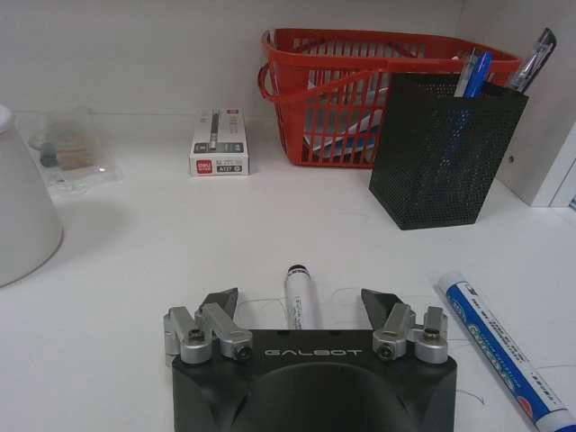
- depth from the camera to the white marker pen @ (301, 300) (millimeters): 209
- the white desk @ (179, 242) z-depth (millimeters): 267
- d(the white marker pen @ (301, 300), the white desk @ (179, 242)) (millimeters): 111
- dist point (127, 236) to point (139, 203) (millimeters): 47
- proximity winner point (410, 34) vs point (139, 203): point (139, 203)
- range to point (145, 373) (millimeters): 178
